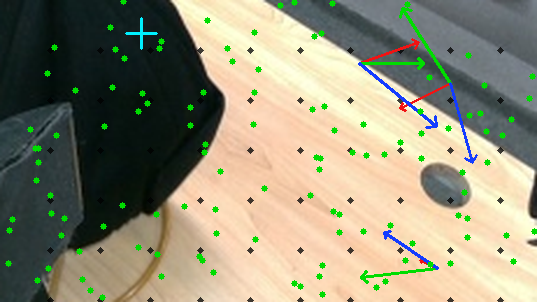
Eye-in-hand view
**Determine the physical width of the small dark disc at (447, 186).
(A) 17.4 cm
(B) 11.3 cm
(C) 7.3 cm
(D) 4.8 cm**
D

